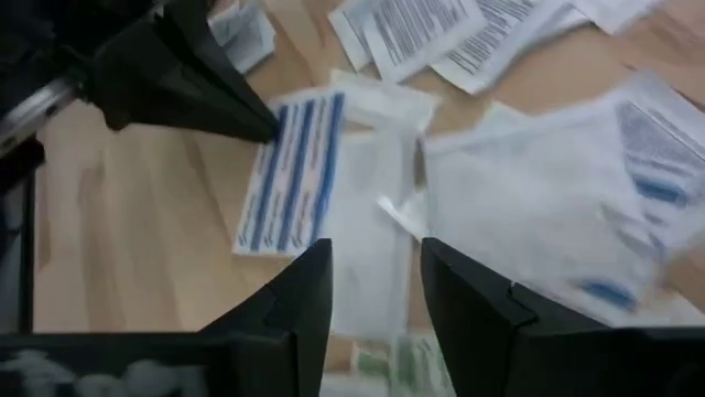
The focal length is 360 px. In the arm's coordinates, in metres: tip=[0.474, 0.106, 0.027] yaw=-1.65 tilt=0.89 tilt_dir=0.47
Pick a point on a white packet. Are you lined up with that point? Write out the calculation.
White packet: at (369, 238)
Going straight down, the gripper lands at: (423, 273)
Gap right in the image ≈ -0.022 m
Gap up in the image ≈ 0.015 m
Image right, in the arm's axes = (cos(yaw), sin(yaw)) = (cos(-1.65), sin(-1.65)) = (-0.079, -0.997)
Image up, in the arm's axes = (-sin(yaw), cos(yaw)) = (0.997, -0.079)
Move = gap right × image right + gap up × image up = -0.022 × (-0.079, -0.997) + 0.015 × (0.997, -0.079) = (0.017, 0.021) m
Goal = tip + move = (0.474, 0.106) + (0.017, 0.021) = (0.491, 0.127) m
Distance to move = √(0.017² + 0.021²) = 0.027 m
Lined up (within 0.02 m)? 0.027 ≥ 0.02, so no
